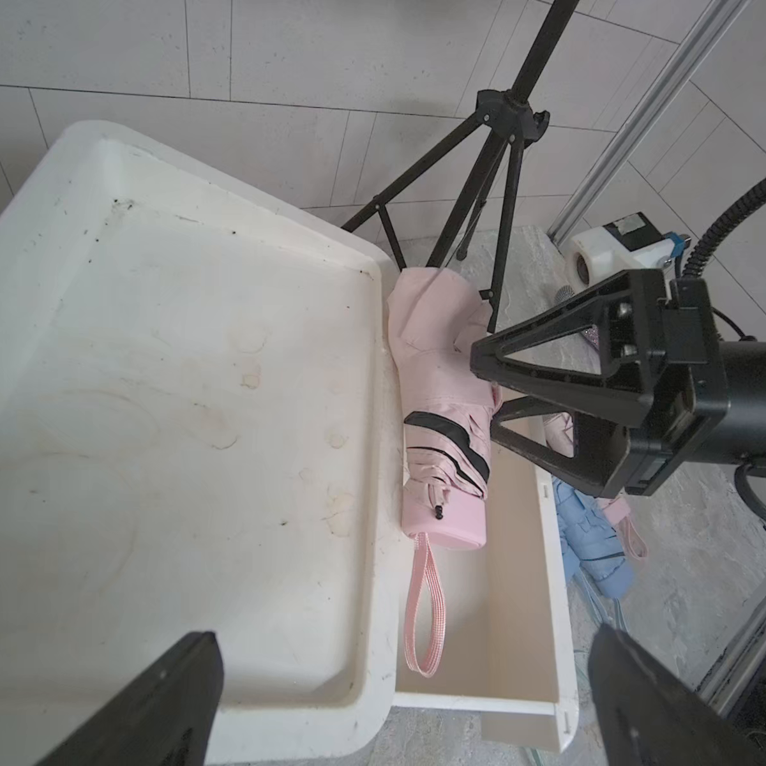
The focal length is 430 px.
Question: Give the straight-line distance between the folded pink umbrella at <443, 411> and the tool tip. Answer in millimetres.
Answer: 152mm

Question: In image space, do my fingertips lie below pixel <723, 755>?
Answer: no

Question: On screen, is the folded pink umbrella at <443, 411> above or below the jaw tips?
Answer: above

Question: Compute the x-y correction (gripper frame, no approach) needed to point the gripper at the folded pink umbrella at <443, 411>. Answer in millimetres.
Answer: 19mm right, then 25mm down

